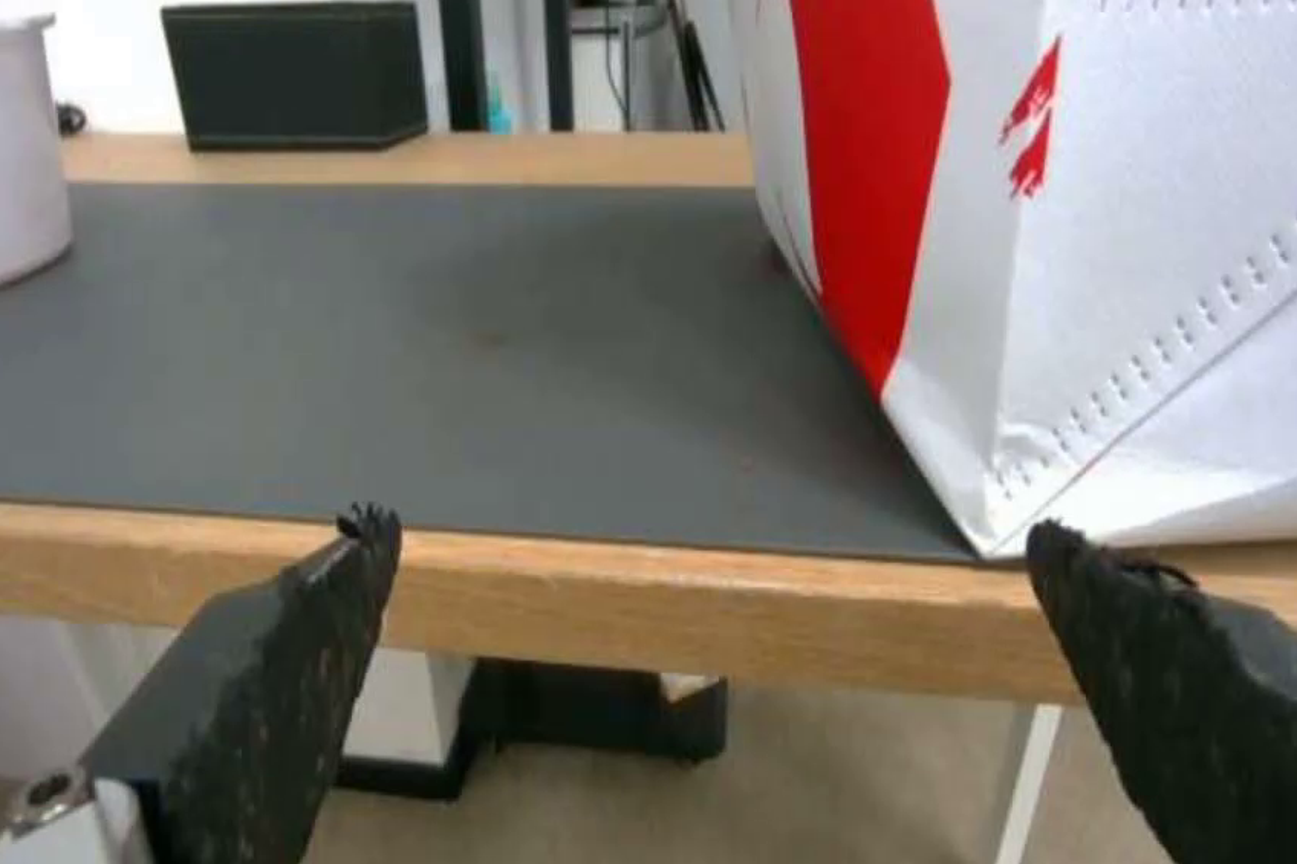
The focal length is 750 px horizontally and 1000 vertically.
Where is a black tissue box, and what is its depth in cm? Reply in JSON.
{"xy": [271, 74], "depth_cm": 69.7}
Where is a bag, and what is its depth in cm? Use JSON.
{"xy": [1075, 214], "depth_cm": 18.0}
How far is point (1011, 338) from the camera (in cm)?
19.1
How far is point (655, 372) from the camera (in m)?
0.313
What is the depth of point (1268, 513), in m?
0.205
